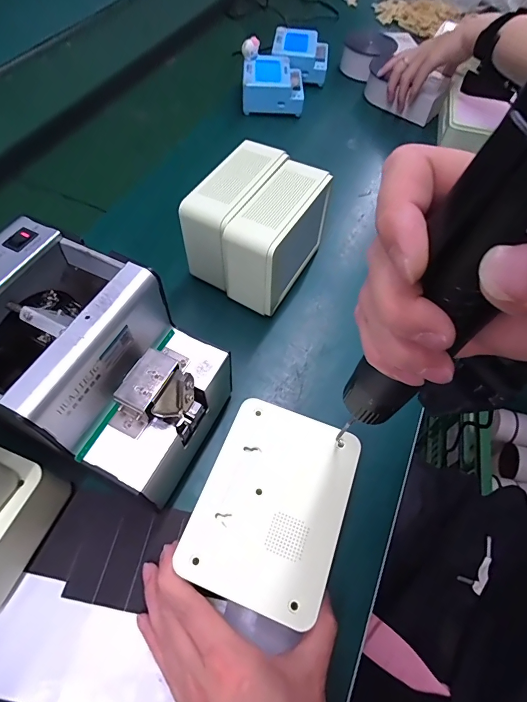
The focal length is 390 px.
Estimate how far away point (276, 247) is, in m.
0.397
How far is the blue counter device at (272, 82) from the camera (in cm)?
65.3
